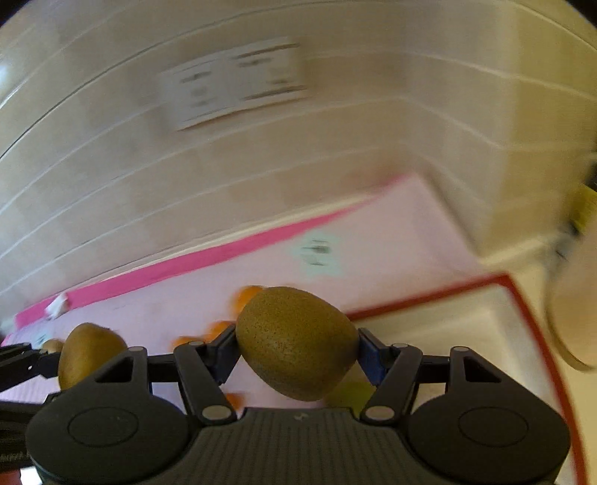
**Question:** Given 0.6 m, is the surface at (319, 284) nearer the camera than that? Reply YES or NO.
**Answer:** YES.

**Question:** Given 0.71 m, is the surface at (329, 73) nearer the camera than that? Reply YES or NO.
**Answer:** YES.

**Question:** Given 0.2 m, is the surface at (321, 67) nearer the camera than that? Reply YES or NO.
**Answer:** NO.

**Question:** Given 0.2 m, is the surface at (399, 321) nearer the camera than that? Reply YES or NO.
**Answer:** NO.

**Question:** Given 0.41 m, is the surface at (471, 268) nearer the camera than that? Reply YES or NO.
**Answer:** YES.

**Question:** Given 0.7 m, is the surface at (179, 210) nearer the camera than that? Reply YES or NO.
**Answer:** YES.

